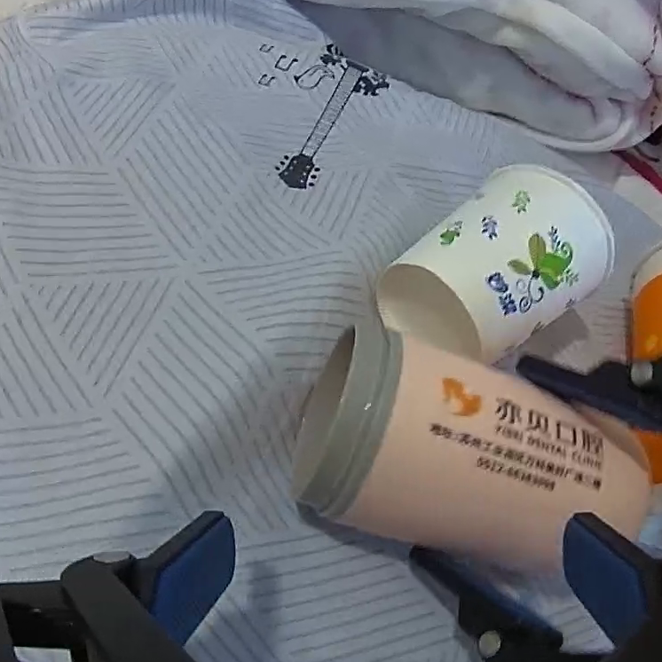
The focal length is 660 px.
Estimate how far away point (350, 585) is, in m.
0.21
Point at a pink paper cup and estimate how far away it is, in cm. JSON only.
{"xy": [472, 431], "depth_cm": 19.1}
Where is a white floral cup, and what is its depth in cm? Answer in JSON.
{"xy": [501, 261], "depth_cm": 23.7}
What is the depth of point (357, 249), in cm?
27.4
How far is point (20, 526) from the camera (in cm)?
17.0
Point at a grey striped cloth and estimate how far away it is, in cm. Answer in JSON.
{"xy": [47, 319], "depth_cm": 20.4}
